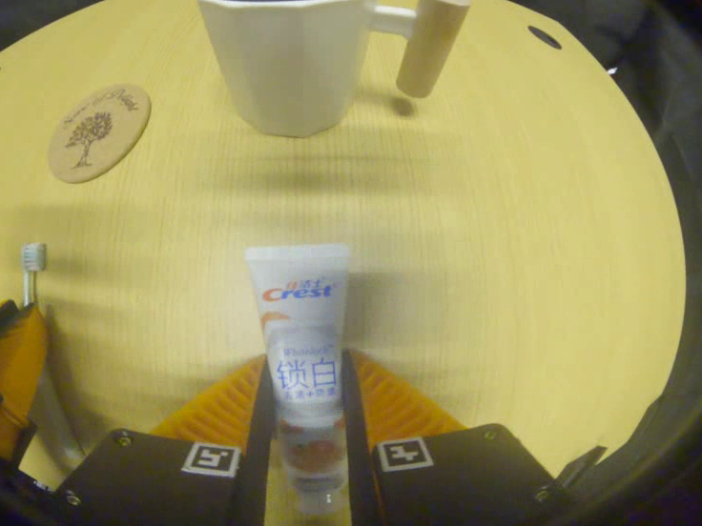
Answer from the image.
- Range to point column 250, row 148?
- Approximately 165 millimetres.
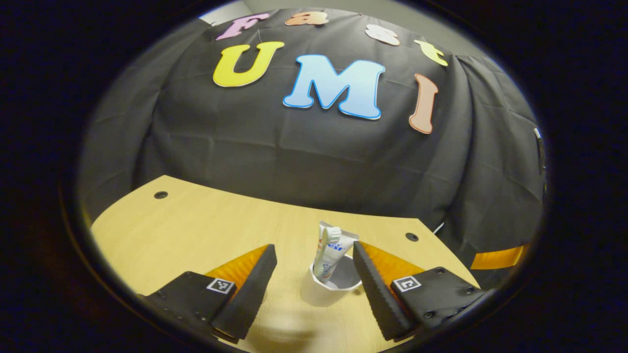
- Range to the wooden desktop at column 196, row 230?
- Approximately 275 millimetres.
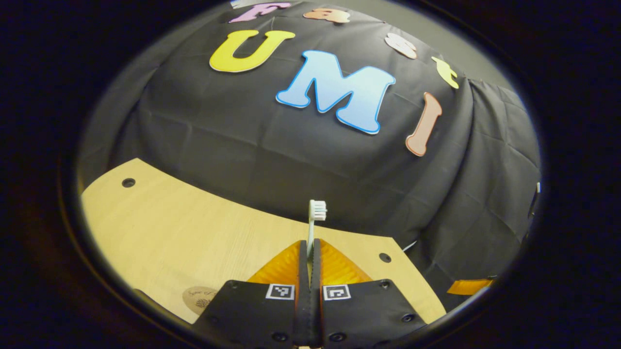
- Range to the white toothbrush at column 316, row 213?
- Approximately 164 millimetres.
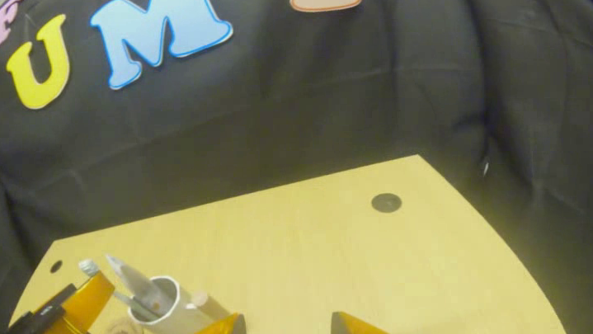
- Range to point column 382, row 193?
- Approximately 511 millimetres.
